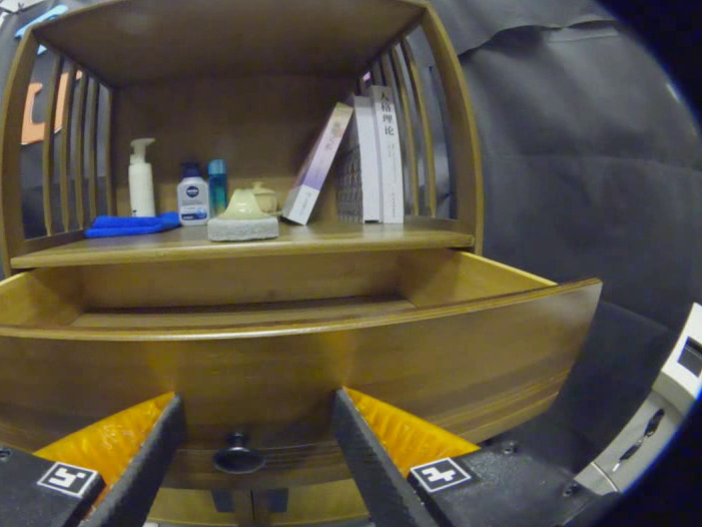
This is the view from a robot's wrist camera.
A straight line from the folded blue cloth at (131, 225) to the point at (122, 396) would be 40.7 cm long.
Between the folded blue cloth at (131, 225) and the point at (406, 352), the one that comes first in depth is the point at (406, 352).
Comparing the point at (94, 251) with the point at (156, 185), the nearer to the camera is the point at (94, 251).
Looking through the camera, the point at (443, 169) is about 106.1 cm away.
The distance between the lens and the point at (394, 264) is 49.4 cm.
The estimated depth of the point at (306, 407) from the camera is 14.2 cm.
